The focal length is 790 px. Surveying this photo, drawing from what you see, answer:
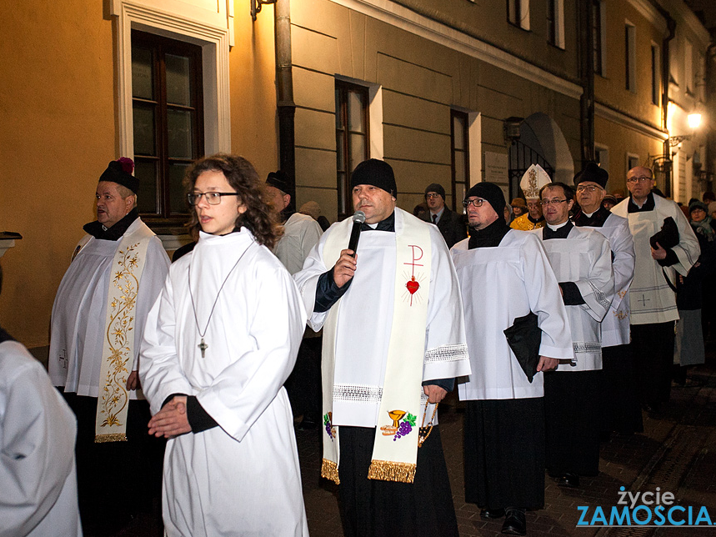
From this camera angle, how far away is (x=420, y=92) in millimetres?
12147

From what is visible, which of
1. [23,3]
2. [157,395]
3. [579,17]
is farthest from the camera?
[579,17]

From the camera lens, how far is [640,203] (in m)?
8.22

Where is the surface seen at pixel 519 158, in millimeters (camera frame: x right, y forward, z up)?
(3580, 17474, 2446)

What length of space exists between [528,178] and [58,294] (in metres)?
6.21

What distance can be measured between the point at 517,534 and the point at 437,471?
3.48ft

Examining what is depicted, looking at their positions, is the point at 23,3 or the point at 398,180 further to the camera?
the point at 398,180

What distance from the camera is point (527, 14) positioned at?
51.9 ft

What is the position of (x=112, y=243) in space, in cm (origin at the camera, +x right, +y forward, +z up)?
(-155, 495, 16)

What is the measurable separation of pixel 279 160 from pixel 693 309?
5.16 m

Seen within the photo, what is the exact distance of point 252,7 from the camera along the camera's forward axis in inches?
345

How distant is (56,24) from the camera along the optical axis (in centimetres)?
656

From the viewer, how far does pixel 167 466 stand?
3056 mm

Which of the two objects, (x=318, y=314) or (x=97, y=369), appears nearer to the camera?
(x=318, y=314)

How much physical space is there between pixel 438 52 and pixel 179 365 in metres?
10.4

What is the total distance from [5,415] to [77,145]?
492 cm

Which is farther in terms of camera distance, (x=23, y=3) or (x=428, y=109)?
(x=428, y=109)

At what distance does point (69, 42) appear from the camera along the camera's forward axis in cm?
669

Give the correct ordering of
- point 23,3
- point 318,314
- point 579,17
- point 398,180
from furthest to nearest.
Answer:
point 579,17
point 398,180
point 23,3
point 318,314

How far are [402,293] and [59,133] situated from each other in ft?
13.3

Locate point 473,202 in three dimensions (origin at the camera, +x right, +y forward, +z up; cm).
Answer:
(72, 488, 41)

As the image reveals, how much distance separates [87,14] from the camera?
22.5ft

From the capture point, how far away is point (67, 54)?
263 inches
